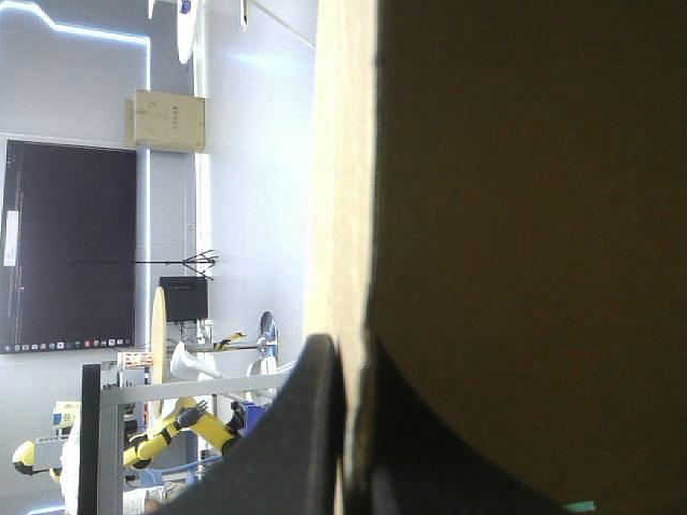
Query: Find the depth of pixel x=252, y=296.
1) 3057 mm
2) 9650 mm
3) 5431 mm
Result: 1
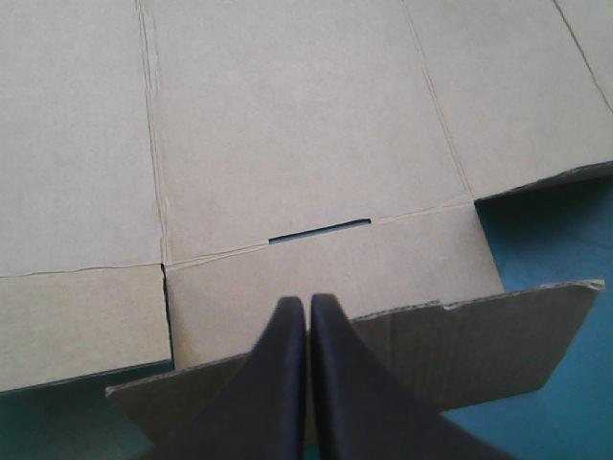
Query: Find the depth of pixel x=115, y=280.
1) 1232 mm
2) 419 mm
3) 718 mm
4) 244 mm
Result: 4
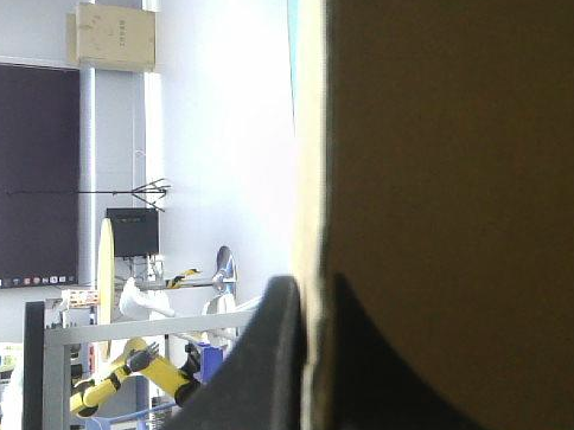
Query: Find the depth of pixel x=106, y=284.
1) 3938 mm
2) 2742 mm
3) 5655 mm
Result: 2
